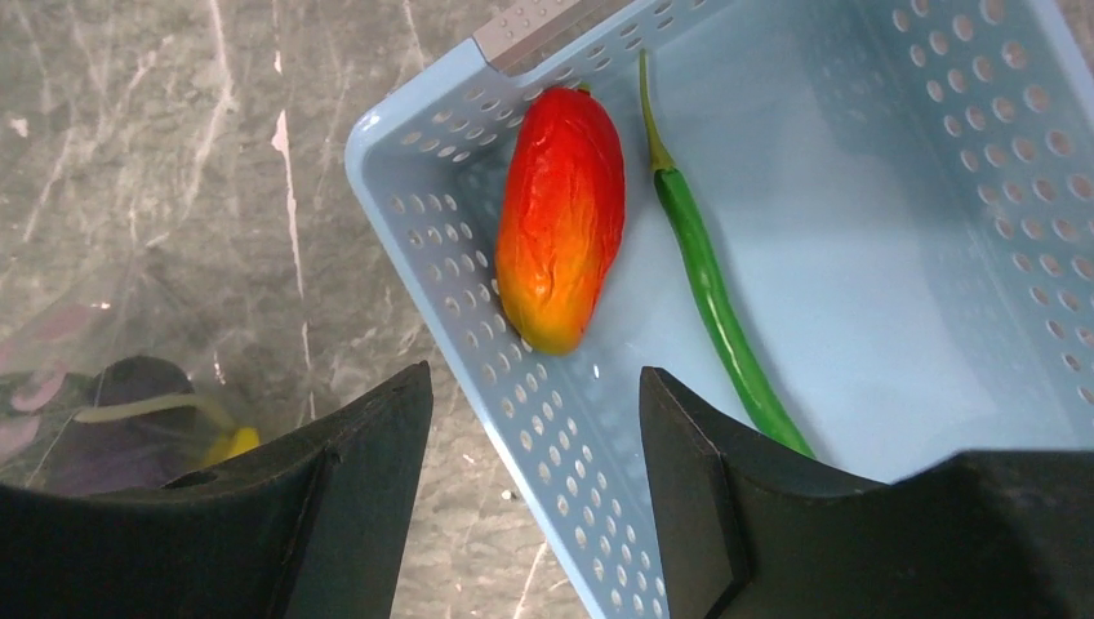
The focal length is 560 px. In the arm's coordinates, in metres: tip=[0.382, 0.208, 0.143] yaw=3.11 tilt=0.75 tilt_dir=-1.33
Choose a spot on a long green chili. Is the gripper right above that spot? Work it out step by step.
Long green chili: pixel (757, 396)
Going straight down, the gripper lands at: (610, 306)
Gap right in the picture ≈ 0.069 m
Gap up in the picture ≈ -0.037 m
Picture right, in the arm's axes = (cos(yaw), sin(yaw)) = (cos(3.11), sin(3.11)) = (-1.000, 0.032)
Picture up, in the arm's axes = (-sin(yaw), cos(yaw)) = (-0.032, -1.000)
Move = gap right × picture right + gap up × picture up = 0.069 × (-1.000, 0.032) + (-0.037) × (-0.032, -1.000) = (-0.068, 0.039) m
Goal = tip + move = (0.382, 0.208) + (-0.068, 0.039) = (0.314, 0.247) m
Distance to move = √((-0.068)² + 0.039²) = 0.078 m
Lined up (within 0.02 m)? 0.078 ≥ 0.02, so no
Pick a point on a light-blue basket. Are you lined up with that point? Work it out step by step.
Light-blue basket: pixel (875, 123)
Going straight down, the gripper lands at: (610, 306)
Gap right in the picture ≈ 0.112 m
Gap up in the picture ≈ 0.082 m
Picture right, in the arm's axes = (cos(yaw), sin(yaw)) = (cos(3.11), sin(3.11)) = (-1.000, 0.032)
Picture up, in the arm's axes = (-sin(yaw), cos(yaw)) = (-0.032, -1.000)
Move = gap right × picture right + gap up × picture up = 0.112 × (-1.000, 0.032) + 0.082 × (-0.032, -1.000) = (-0.115, -0.078) m
Goal = tip + move = (0.382, 0.208) + (-0.115, -0.078) = (0.267, 0.130) m
Distance to move = √((-0.115)² + (-0.078)²) = 0.139 m
Lined up (within 0.02 m)? 0.139 ≥ 0.02, so no
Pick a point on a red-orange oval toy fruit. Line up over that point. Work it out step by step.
Red-orange oval toy fruit: pixel (560, 235)
Going straight down, the gripper lands at: (610, 306)
Gap right in the picture ≈ -0.012 m
Gap up in the picture ≈ 0.036 m
Picture right, in the arm's axes = (cos(yaw), sin(yaw)) = (cos(3.11), sin(3.11)) = (-1.000, 0.032)
Picture up, in the arm's axes = (-sin(yaw), cos(yaw)) = (-0.032, -1.000)
Move = gap right × picture right + gap up × picture up = -0.012 × (-1.000, 0.032) + 0.036 × (-0.032, -1.000) = (0.011, -0.036) m
Goal = tip + move = (0.382, 0.208) + (0.011, -0.036) = (0.393, 0.172) m
Distance to move = √(0.011² + (-0.036)²) = 0.038 m
Lined up to begin with (within 0.02 m)? 0.038 ≥ 0.02, so no
